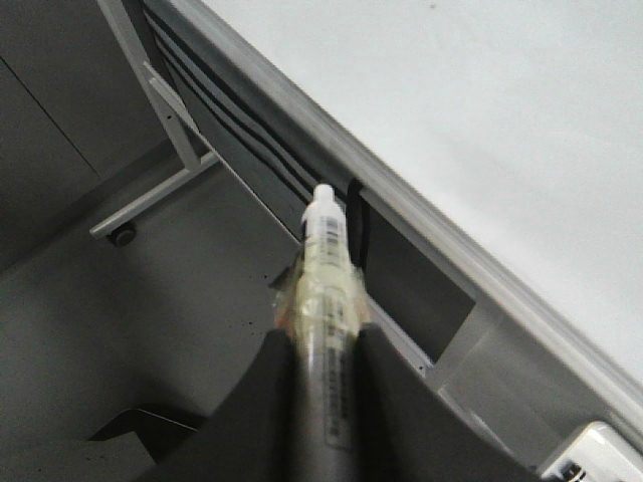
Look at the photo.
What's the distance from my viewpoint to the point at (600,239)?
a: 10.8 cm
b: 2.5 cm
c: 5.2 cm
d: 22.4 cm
d

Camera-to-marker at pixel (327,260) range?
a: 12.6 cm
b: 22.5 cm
a

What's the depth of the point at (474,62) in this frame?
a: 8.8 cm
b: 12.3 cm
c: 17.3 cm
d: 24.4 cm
d

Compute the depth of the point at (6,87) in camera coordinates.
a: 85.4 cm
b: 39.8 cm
a

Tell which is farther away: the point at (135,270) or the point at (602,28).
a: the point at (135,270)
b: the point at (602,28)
a

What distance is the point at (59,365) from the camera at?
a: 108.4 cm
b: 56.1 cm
a

